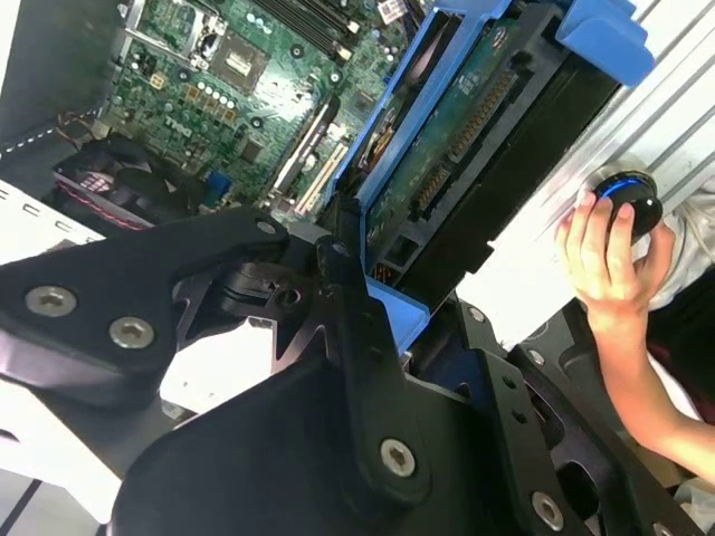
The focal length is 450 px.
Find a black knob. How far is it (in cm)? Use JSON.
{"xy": [627, 187], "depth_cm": 41.7}
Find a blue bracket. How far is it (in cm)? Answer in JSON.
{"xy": [597, 28], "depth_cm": 8.7}
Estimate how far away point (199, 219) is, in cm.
9.8
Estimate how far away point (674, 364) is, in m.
0.824
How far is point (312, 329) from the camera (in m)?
0.095
